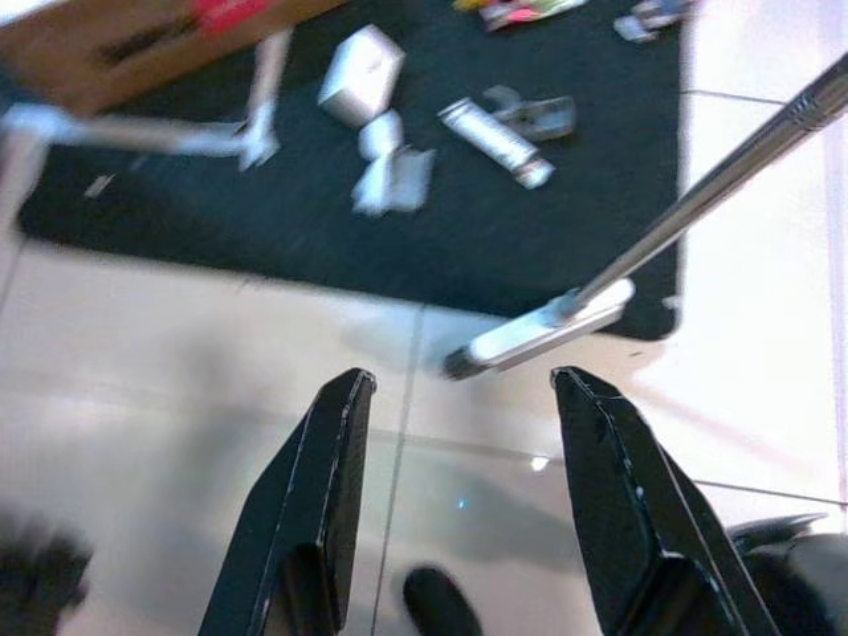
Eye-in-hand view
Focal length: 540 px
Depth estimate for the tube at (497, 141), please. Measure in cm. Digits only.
76.7
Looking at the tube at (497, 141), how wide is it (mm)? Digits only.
48
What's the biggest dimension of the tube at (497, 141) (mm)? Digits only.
181
